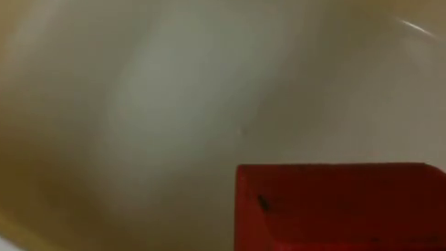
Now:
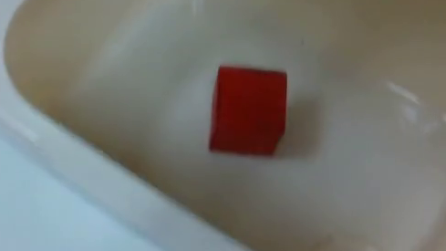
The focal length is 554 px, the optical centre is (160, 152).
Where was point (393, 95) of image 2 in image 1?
[412, 45]
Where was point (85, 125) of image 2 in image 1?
[8, 135]
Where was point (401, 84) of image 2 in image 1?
[422, 29]
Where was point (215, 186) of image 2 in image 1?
[186, 197]
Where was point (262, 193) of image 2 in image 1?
hidden
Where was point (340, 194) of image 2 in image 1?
hidden
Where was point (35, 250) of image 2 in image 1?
out of view
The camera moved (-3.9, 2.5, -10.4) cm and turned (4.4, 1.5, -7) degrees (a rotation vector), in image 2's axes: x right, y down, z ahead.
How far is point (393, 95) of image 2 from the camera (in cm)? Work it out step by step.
Same point in image 1: (412, 45)
Lens distortion: small
Without the rotation = (412, 45) rotated by (-4.4, -1.5, 7) degrees = (401, 119)
Shift in y = 119 - 95 = 24 px
Pixels from centre = 119 - 152 = -33 px
Depth = (focal length × move down - pixels from centre × move ahead) / shift = (554 × 2.5 - (-33) × (-10.4)) / 24 = (1385 - 343.2) / 24 = 1041.8 / 24 = 43.4 cm
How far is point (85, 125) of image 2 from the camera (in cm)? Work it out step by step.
Same point in image 1: (8, 135)
Lens distortion: small
Without the rotation = (8, 135) rotated by (-4.4, -1.5, 7) degrees = (-7, 158)
Shift in x = -7 - 85 = -92 px
Pixels from centre = -7 - 160 = -167 px
Depth = (focal length × move right - pixels from centre × move ahead) / shift = (554 × (-3.9) - (-167) × (-10.4)) / (-92) = (-2160.6 - 1736.8) / (-92) = -3897.4 / (-92) = 42.4 cm
